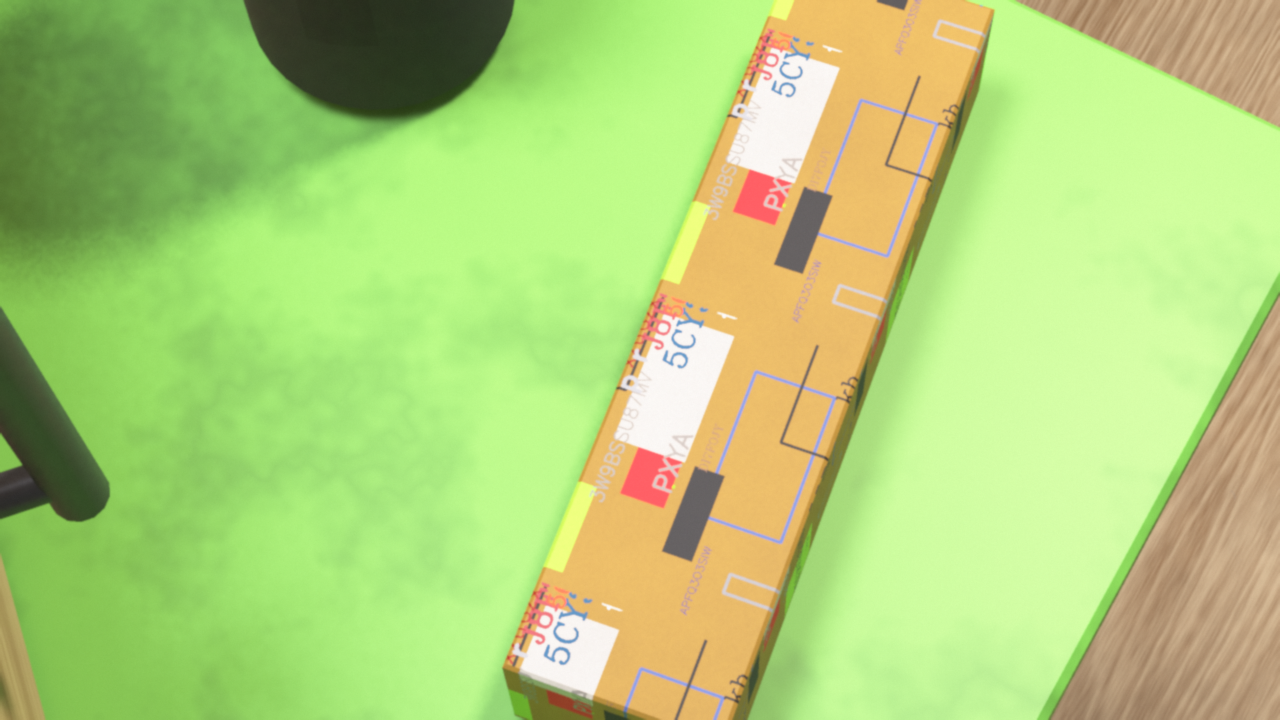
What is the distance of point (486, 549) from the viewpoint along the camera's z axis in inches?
21.85

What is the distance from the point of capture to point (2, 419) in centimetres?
41.6

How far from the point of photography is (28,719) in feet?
1.701

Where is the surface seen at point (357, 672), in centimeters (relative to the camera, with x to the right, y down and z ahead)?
(-5.9, 6.5, 54.5)

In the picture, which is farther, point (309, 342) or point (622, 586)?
point (309, 342)

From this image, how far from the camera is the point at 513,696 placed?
525mm

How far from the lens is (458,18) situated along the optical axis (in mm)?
569

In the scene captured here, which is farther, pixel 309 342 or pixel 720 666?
pixel 309 342

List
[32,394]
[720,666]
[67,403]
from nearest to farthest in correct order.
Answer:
1. [32,394]
2. [720,666]
3. [67,403]

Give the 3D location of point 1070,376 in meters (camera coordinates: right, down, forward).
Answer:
(0.094, 0.004, 0.567)

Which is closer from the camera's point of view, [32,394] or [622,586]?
[32,394]

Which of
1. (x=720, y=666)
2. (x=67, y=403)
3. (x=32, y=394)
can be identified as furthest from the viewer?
(x=67, y=403)

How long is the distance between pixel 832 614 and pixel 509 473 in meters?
0.076

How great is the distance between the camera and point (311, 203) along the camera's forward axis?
1.929 feet

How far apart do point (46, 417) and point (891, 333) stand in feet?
0.701

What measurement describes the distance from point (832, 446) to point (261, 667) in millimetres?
129

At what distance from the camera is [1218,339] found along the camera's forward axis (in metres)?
0.570

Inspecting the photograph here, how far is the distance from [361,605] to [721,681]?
3.49 inches

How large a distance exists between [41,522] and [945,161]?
0.210 m

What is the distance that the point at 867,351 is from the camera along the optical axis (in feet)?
1.742

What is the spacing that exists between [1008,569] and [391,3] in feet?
0.580

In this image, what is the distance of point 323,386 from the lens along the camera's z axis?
22.46 inches

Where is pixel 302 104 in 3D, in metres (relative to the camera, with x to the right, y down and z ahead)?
(-0.077, -0.059, 0.598)
